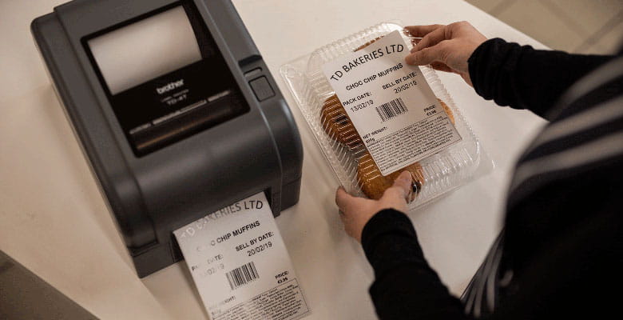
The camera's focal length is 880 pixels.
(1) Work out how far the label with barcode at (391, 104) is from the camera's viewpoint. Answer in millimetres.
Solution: approx. 1051 mm
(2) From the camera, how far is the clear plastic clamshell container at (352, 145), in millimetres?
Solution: approx. 1051 mm
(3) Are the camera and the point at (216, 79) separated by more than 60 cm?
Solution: yes
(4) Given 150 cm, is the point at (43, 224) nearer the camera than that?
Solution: yes
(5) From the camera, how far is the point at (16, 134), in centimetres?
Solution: approx. 106.5 cm
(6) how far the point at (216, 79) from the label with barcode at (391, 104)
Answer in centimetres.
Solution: approx. 23.5 cm
